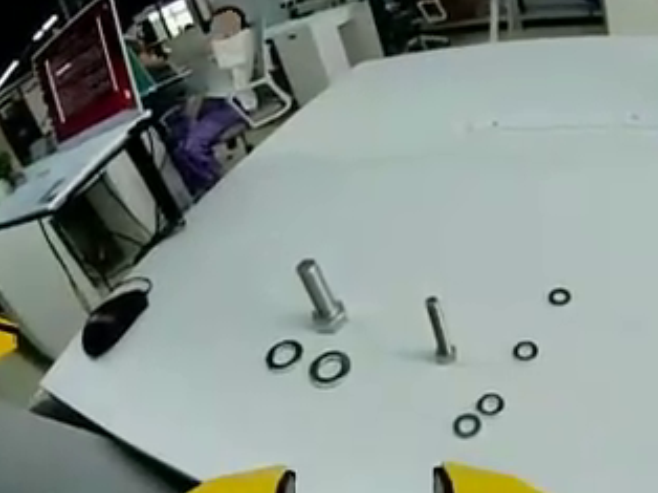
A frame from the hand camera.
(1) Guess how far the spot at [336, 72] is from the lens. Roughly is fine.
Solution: Around 148 inches.
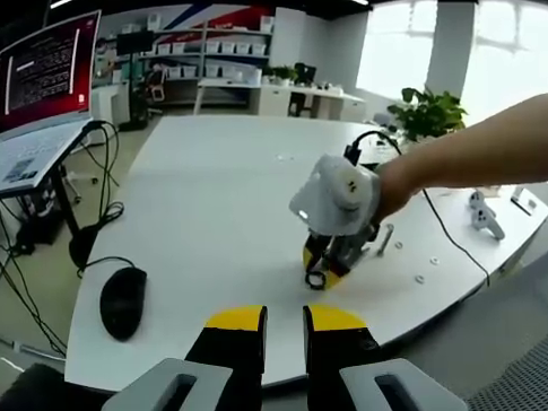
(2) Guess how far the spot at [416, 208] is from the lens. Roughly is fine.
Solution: Around 23 inches.
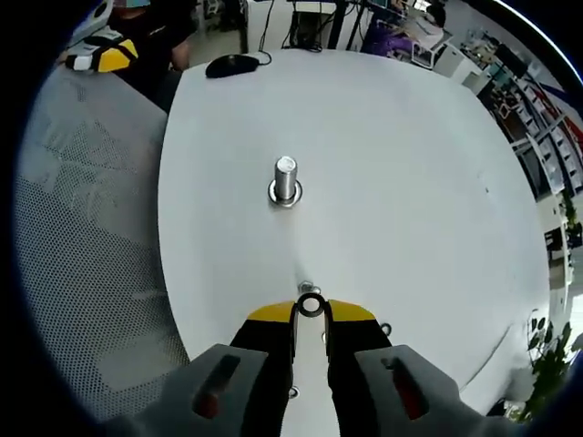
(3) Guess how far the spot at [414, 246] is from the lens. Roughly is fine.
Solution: Around 9 inches.
